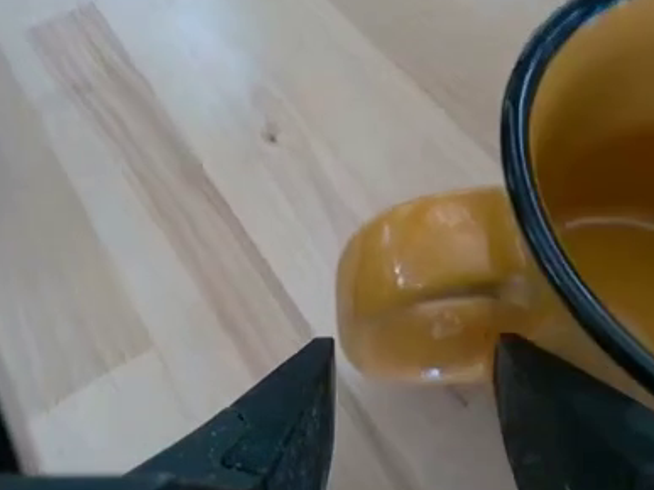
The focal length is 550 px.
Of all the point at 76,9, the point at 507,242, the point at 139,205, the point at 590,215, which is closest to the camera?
the point at 507,242

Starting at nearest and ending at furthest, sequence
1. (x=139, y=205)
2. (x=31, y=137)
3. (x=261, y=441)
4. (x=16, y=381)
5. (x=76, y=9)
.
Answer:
(x=261, y=441), (x=16, y=381), (x=139, y=205), (x=31, y=137), (x=76, y=9)

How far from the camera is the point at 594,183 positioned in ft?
0.511

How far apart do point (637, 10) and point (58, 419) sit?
0.203 metres

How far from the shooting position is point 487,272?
100 millimetres

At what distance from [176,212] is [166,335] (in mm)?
51

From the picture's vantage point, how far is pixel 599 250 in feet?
0.539

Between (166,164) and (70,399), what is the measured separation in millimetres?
98

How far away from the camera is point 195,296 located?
202 millimetres

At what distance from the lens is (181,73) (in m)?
0.259

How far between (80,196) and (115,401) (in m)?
0.089

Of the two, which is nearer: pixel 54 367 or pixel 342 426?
pixel 342 426

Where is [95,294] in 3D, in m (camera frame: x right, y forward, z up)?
(-0.085, 0.207, -0.019)

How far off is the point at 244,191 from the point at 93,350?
8.0 cm

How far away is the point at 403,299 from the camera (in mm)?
105

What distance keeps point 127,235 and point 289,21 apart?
5.10 inches

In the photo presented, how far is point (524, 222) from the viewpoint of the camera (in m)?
0.089

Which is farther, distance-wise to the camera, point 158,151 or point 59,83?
point 59,83

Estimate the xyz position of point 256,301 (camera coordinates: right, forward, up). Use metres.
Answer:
(-0.025, 0.198, -0.020)

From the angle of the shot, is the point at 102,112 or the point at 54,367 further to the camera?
the point at 102,112

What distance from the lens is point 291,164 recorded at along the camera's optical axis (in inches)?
8.89

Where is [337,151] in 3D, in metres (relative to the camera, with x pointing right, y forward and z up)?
(0.005, 0.226, 0.038)

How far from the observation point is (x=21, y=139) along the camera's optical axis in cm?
25.0
